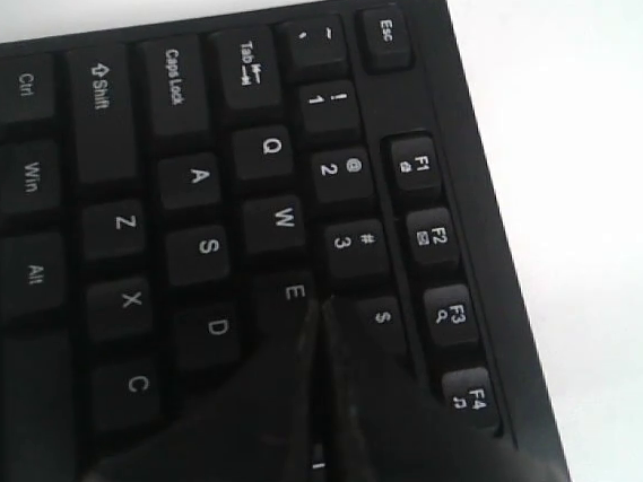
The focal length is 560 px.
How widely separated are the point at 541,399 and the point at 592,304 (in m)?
0.038

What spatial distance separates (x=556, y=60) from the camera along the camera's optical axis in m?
0.169

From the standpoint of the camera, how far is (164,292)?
0.429ft

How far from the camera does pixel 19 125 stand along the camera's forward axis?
137mm

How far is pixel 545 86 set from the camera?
167 mm

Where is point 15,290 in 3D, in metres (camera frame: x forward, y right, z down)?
(0.129, -0.070, 0.011)

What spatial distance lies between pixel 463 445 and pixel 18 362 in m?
0.104

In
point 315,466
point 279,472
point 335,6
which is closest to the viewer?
point 279,472

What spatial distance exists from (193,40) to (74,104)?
0.034 meters

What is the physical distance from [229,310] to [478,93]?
0.320ft

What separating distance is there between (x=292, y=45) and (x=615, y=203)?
0.334 ft

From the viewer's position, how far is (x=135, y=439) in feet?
0.407

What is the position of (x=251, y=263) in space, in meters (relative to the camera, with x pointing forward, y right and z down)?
(0.133, -0.017, 0.005)

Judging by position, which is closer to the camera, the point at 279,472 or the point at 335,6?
the point at 279,472

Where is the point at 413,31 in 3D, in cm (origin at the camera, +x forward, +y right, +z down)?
(15.0, 2.5, -5.7)

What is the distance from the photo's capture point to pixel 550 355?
6.00 inches

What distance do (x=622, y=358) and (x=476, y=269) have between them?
0.170 ft

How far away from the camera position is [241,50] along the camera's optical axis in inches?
5.61

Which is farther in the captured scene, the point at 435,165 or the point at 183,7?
the point at 183,7

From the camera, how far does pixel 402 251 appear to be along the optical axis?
0.448 feet

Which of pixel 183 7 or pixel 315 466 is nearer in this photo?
pixel 315 466

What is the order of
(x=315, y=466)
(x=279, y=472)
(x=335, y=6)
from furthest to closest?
(x=335, y=6), (x=315, y=466), (x=279, y=472)

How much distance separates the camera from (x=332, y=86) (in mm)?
142
